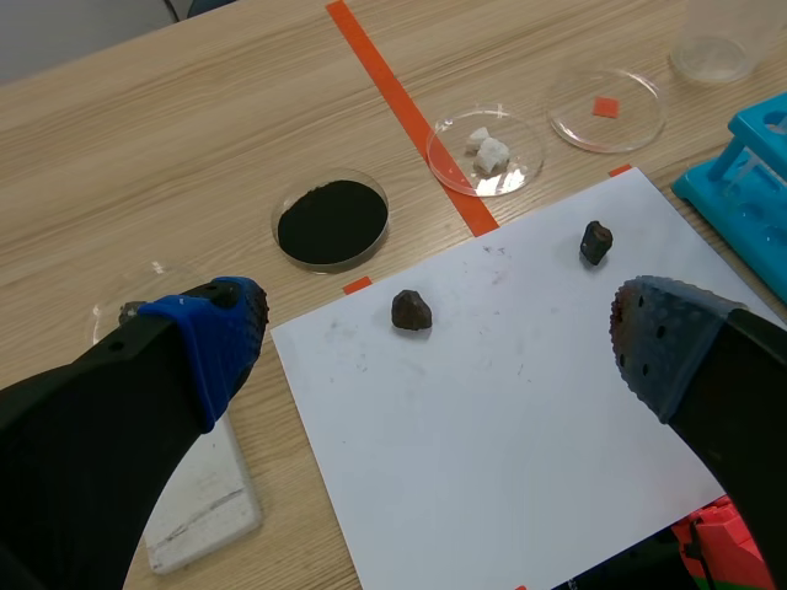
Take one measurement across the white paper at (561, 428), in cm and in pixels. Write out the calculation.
Real size: about 21.0 cm
Opposite edges: (477, 239), (617, 552)
Size in pixels = sqrt((617 - 477)^2 + (552 - 239)^2) = 343 px
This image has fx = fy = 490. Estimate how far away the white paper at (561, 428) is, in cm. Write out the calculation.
Distance from the camera = focal length * real size / size in pixels = 490 * 21.0 / 343 = 30.0 cm
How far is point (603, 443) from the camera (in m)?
0.279
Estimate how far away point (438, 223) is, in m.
0.360
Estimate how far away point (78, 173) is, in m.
0.419
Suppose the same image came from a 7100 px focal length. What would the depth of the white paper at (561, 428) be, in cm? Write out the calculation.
Distance from the camera = focal length * real size / size in pixels = 7100 * 21.0 / 343 = 434.7 cm
